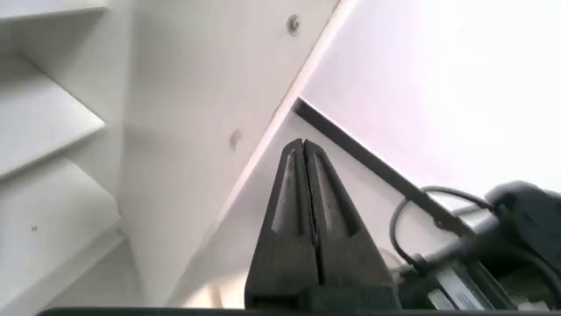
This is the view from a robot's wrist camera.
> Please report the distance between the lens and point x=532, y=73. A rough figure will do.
It's roughly 58 centimetres from the lens.
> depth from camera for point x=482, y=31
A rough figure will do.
It's roughly 57 centimetres from the lens.
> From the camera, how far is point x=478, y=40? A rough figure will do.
57 centimetres, roughly.
